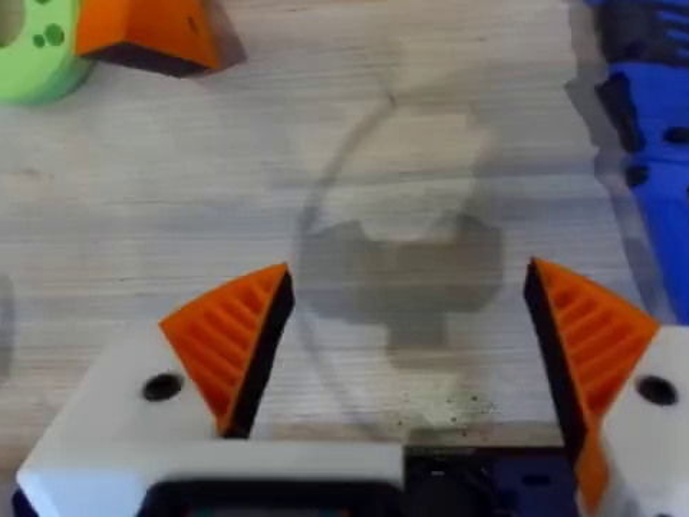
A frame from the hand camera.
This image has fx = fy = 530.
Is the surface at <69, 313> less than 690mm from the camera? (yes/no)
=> yes
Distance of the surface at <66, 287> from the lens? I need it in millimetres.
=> 320
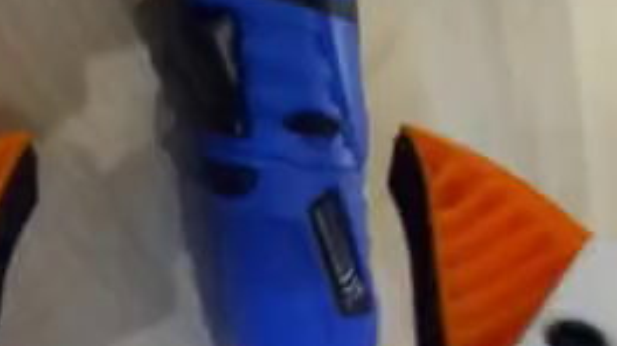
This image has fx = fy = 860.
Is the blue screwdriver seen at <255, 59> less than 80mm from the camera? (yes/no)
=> no
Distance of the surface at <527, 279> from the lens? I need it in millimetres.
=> 146
